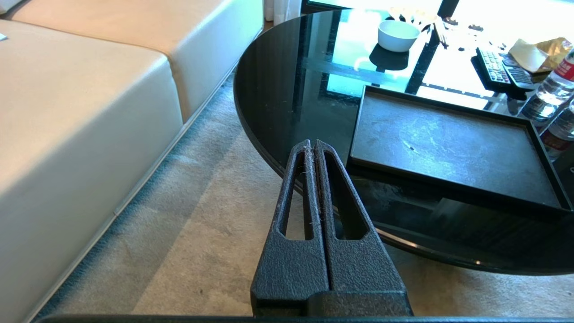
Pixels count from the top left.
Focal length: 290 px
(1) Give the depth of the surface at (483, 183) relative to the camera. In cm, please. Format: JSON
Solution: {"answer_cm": 49.6}
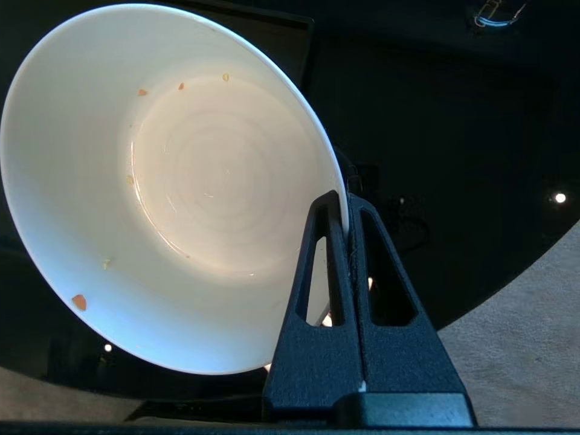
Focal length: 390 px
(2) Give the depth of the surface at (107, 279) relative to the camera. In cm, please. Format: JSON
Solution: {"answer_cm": 16.2}
